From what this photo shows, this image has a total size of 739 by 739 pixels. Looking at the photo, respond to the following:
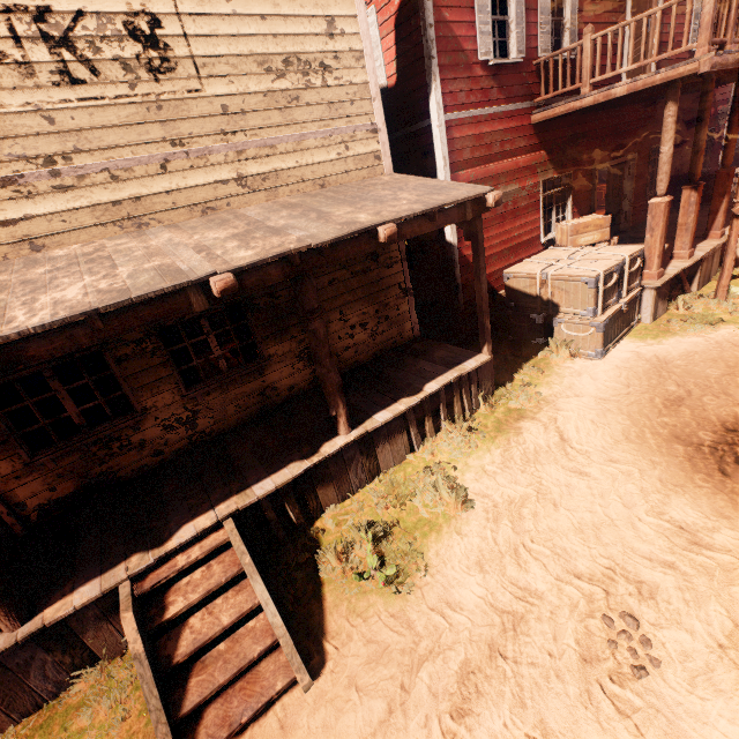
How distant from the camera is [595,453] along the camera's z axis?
17.8 feet

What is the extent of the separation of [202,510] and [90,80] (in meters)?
5.26

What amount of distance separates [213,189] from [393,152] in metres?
4.92

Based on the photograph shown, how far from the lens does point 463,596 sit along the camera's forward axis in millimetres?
4031

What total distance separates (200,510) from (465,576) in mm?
3301

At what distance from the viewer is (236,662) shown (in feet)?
11.9

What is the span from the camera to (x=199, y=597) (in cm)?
396

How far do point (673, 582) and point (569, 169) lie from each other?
10052mm

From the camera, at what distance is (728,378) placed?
6293 millimetres

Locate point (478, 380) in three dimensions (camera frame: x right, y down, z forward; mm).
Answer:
(2000, 201, 6773)

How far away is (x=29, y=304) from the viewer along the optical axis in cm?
315

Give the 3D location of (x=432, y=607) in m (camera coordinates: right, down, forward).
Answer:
(0.68, 2.58, 4.00)

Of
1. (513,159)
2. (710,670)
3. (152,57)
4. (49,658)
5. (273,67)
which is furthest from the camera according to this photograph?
(513,159)

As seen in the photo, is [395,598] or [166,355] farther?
[166,355]

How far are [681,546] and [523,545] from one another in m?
1.62

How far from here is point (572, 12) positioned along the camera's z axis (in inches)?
332

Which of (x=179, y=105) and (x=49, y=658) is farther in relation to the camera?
(x=179, y=105)

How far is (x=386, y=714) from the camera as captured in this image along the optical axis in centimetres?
328

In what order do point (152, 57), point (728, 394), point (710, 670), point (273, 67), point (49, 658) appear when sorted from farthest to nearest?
1. point (728, 394)
2. point (273, 67)
3. point (152, 57)
4. point (49, 658)
5. point (710, 670)

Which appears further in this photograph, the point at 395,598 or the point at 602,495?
the point at 602,495

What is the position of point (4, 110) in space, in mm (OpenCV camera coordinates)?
(-3925, -2784, 3969)

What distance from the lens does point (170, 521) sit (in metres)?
4.59

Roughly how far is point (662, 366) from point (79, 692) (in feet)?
32.3
